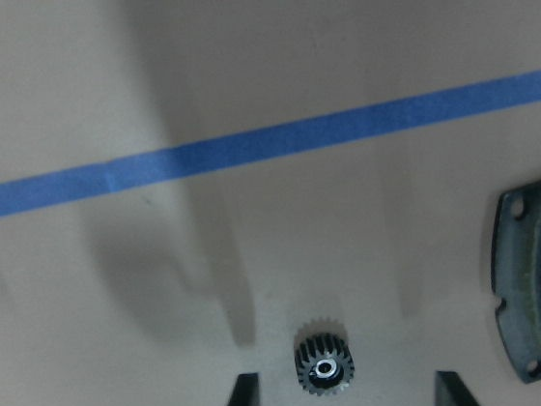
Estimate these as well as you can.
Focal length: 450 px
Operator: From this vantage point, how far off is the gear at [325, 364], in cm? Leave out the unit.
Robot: 17.1
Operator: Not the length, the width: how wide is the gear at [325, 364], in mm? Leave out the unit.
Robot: 21
